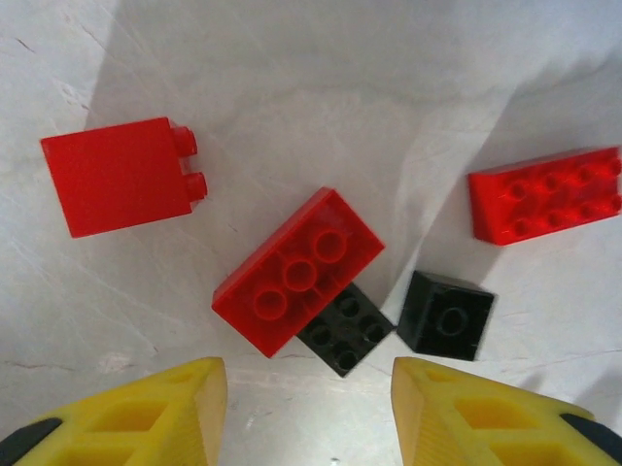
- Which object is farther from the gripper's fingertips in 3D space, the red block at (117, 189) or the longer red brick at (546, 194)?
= longer red brick
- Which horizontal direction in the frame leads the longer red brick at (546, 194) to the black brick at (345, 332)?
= left
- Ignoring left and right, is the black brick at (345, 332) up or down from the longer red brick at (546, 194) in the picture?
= down
